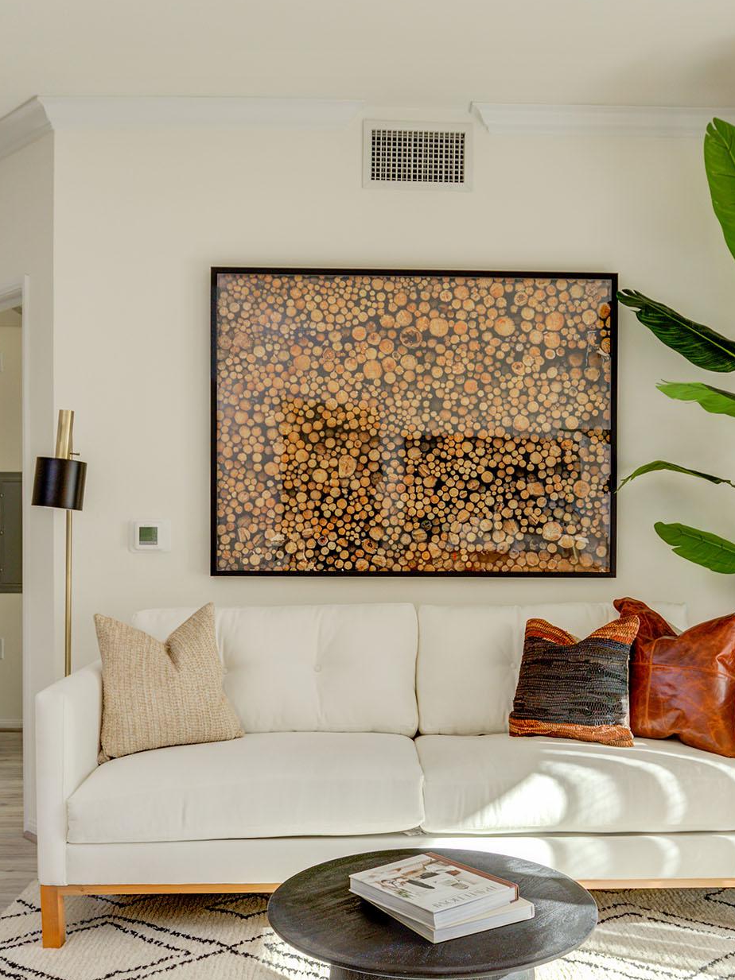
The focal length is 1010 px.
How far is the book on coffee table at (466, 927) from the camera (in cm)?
183.4
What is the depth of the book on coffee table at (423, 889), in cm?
189.5
